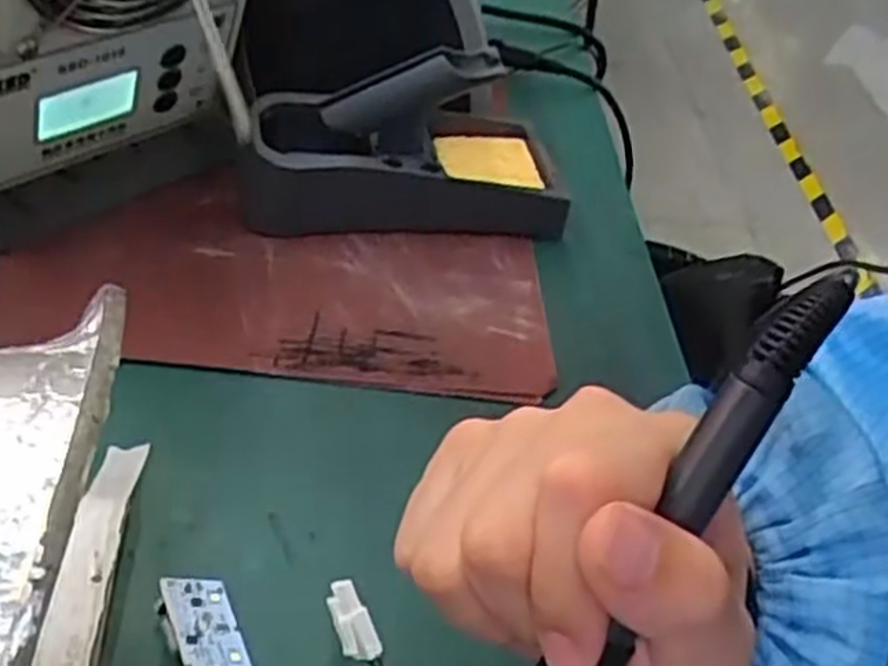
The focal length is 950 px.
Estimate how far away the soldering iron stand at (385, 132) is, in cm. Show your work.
Opposite edges: (240, 199), (569, 201)
Real size ≈ 17.4 cm
Size in the image = √((569 - 240)² + (201 - 199)²) = 329 px
Depth = focal length × real size / size in the image = 950 × 17.4 / 329 = 50.2 cm
